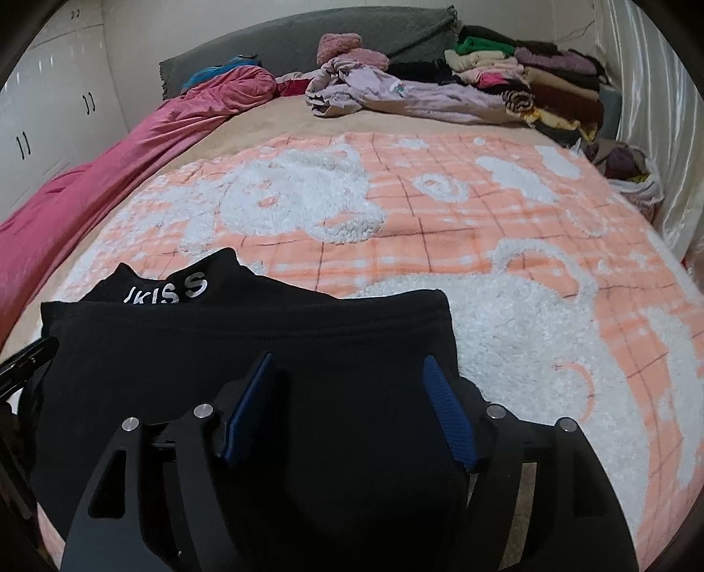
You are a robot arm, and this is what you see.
How far back from the lens is pixel (315,434)?
A) 10.2 cm
B) 4.8 cm
A)
Looking at this photo, what's the depth of pixel (485,434)?
A) 14.0 cm
B) 9.2 cm
C) 6.0 cm
D) 21.2 cm
C)
What's the camera depth reading for the lilac garment at (396,94)?
A) 58.5 cm
B) 17.8 cm
C) 26.5 cm
D) 39.3 cm
A)
Between pixel (303,478) and the lilac garment at (396,94), how far is it?
A) 79.4 cm
B) 131.2 cm
A)
